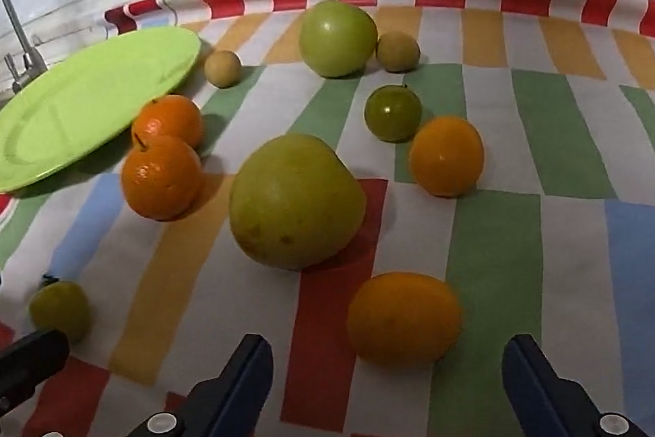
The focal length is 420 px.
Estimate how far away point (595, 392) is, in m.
0.119
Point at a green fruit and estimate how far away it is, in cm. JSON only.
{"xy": [297, 204], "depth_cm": 12.9}
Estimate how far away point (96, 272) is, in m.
0.160
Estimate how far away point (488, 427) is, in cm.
11.6
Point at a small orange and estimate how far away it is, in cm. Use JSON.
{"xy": [162, 167], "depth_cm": 16.1}
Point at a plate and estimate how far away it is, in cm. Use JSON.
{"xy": [91, 97], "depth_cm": 26.3}
